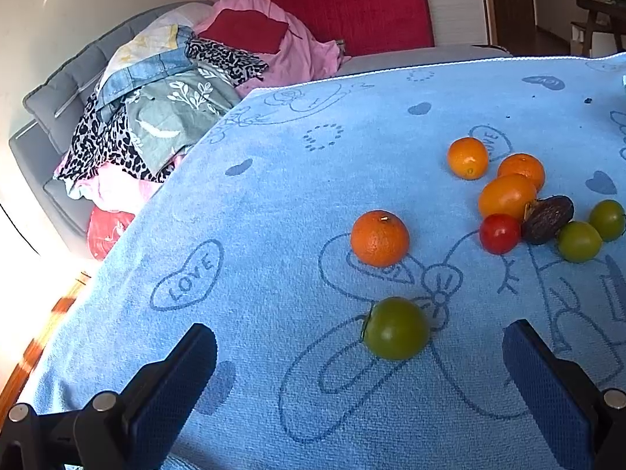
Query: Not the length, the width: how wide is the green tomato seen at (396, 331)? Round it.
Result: 3 cm
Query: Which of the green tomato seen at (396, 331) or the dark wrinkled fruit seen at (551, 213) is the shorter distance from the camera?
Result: the green tomato
